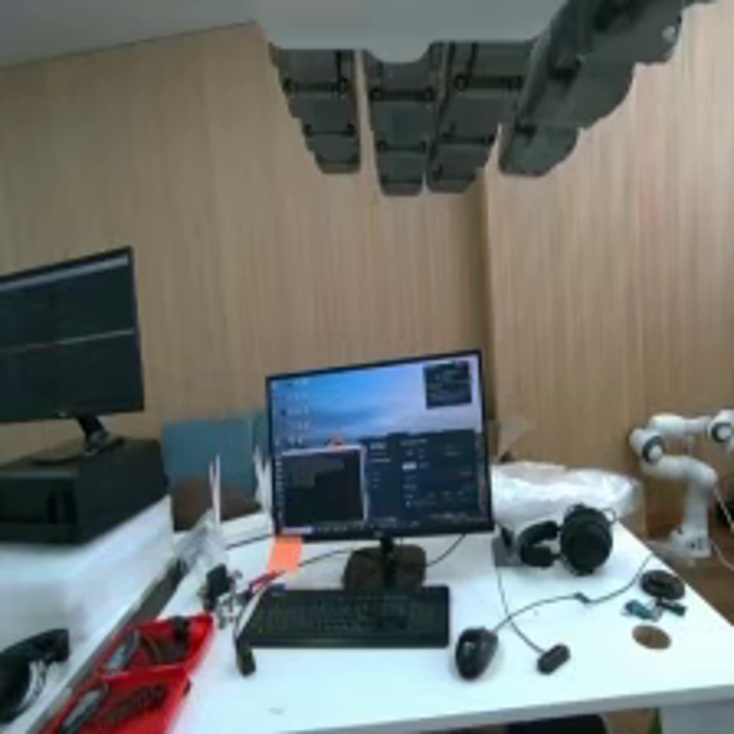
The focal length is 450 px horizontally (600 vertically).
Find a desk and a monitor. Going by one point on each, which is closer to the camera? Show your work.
Desk: pixel (539, 673), depth ≈ 76.9 cm
Monitor: pixel (381, 450), depth ≈ 109.3 cm
Compare the depths: 76.9 < 109.3
Closer: desk
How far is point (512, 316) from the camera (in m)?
2.548
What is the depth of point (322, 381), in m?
1.130
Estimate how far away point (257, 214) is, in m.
2.831
